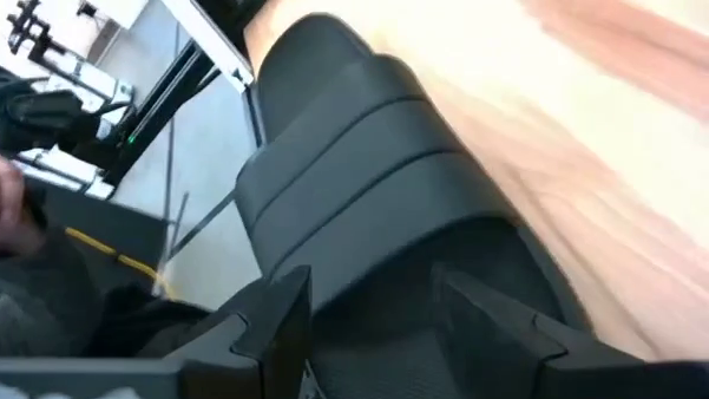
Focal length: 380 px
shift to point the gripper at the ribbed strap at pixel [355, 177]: 3mm to the left / 20mm up
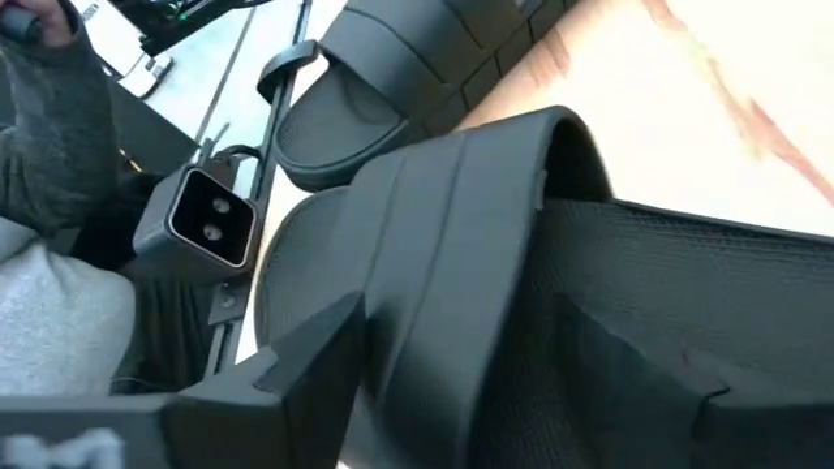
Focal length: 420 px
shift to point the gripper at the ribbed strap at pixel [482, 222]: 4mm to the right / 25mm up
